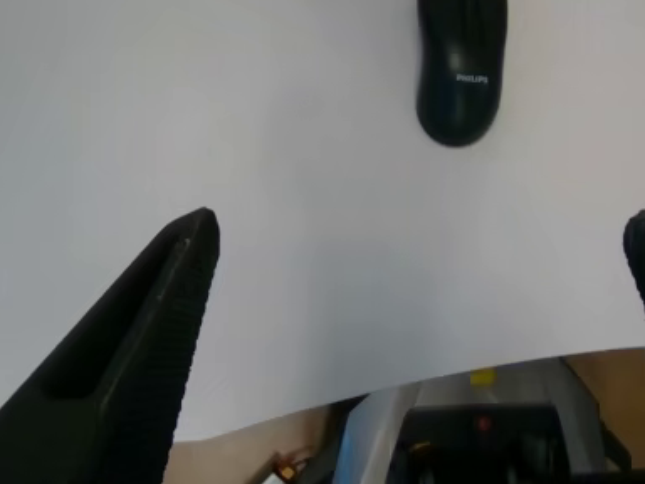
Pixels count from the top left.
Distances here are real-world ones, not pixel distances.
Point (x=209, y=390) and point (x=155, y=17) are 233 mm apart.
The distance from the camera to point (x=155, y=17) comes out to 343 mm.
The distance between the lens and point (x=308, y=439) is 1067 mm.
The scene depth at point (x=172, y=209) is 346 mm.
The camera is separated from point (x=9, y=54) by 338 mm.
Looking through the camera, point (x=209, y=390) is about 351 mm away.
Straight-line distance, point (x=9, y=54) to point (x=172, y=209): 128 mm.
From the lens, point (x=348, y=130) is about 354 mm away.
